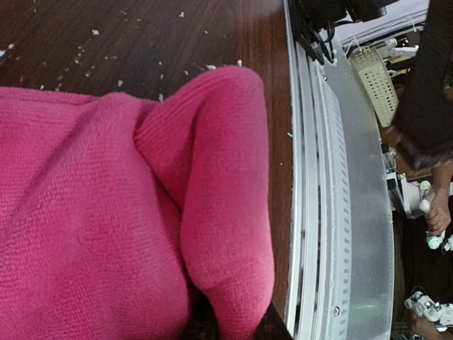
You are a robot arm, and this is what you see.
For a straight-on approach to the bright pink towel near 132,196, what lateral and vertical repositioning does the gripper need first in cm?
left: 3.1 centimetres, then up: 5.4 centimetres

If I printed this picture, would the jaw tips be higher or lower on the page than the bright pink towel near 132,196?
lower

